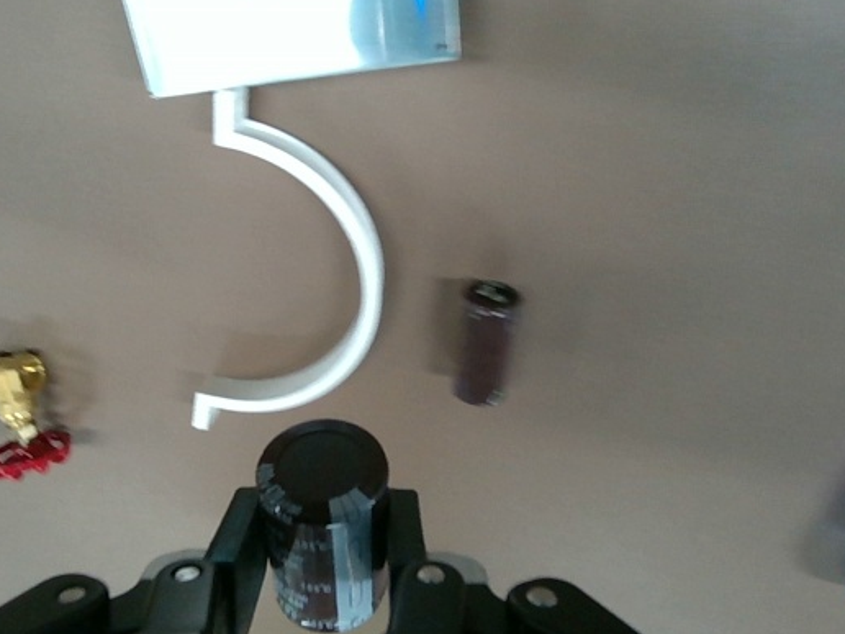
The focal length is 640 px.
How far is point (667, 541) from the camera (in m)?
0.42
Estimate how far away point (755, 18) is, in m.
0.27
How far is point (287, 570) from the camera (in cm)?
14.4
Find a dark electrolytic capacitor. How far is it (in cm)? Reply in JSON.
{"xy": [323, 467], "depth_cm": 14.2}
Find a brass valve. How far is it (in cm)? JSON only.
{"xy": [10, 377], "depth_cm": 37.6}
